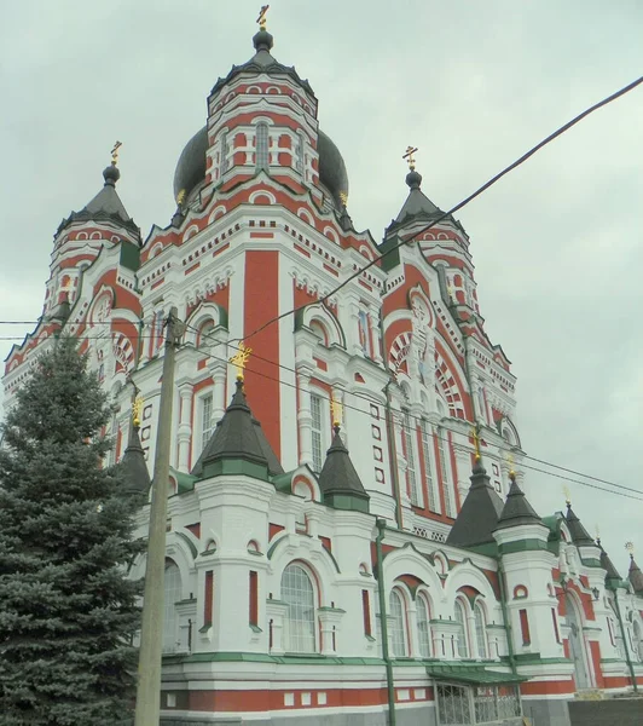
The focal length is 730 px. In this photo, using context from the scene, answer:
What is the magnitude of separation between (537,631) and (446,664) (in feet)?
13.0

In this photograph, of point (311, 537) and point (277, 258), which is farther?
point (277, 258)

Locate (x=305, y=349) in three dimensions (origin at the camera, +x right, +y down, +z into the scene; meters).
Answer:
(-0.45, -0.38, 20.11)

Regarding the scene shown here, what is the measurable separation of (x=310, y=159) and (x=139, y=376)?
9580 mm

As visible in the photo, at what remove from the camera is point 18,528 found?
35.8 feet

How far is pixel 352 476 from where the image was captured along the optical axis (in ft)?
53.8

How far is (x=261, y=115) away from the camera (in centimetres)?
2453

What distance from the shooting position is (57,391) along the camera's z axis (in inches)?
484

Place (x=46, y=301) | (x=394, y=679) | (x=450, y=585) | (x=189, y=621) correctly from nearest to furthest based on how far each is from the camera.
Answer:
(x=189, y=621) < (x=394, y=679) < (x=450, y=585) < (x=46, y=301)

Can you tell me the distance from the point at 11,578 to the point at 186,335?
1194 centimetres

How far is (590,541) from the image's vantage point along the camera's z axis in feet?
86.9

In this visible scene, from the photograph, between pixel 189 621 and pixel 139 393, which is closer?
pixel 189 621

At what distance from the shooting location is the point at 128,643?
11453 millimetres

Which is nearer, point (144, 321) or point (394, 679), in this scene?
point (394, 679)

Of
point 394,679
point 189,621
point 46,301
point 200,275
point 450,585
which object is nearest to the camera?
point 189,621

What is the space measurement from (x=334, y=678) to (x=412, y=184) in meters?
27.2

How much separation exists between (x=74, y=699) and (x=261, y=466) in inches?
206

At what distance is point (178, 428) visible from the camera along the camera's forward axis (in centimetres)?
2002

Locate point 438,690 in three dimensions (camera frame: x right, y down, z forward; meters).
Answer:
(2.62, 7.35, 16.48)

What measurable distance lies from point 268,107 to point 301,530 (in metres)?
15.5

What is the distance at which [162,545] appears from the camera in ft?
26.4

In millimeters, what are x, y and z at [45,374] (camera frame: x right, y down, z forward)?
(-4744, 197, 12602)

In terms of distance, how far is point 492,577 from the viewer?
20578mm
